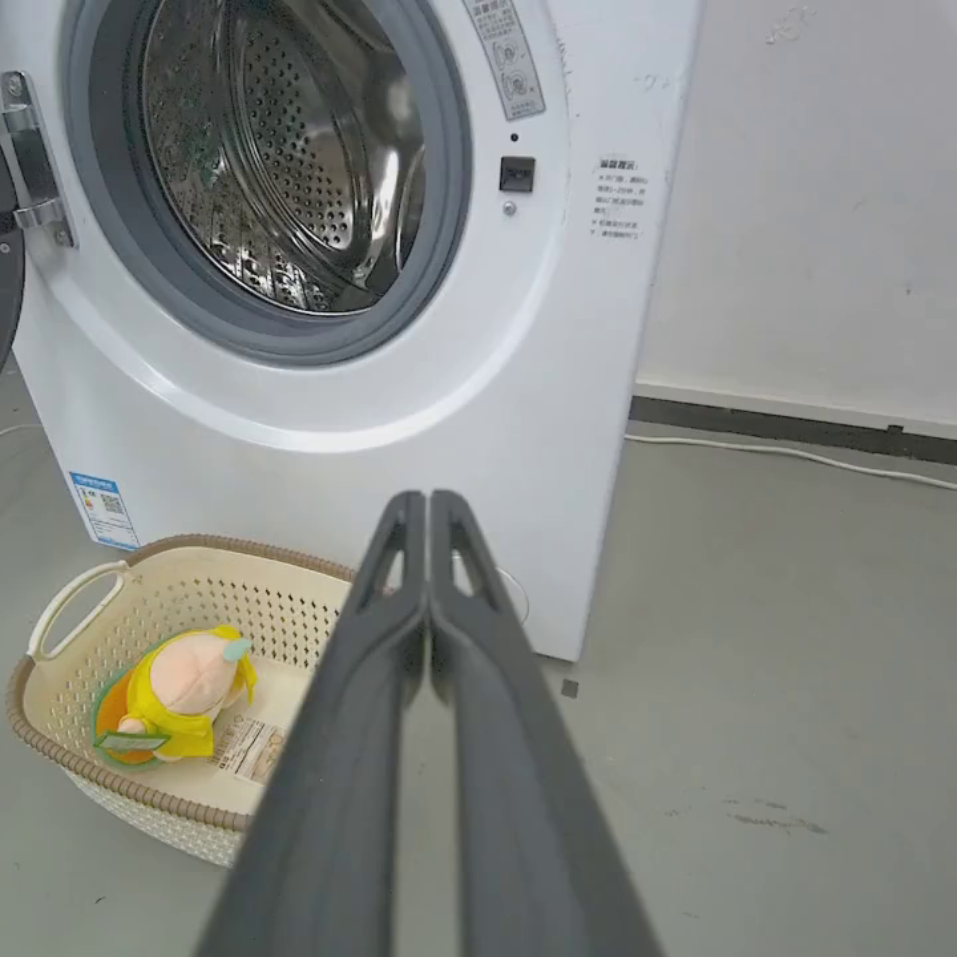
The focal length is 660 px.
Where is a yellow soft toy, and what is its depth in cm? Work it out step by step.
Location: (193, 675)
Endpoints: (143, 655), (219, 712)
Size in pixels = √((219 - 143)² + (712 - 655)²) = 95 px
Physical size ≈ 7.9 cm
Depth = focal length · physical size / size in pixels = 660 · 7.9 / 95 = 54.9 cm
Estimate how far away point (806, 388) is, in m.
0.960
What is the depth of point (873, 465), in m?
0.950
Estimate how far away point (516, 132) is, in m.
0.417
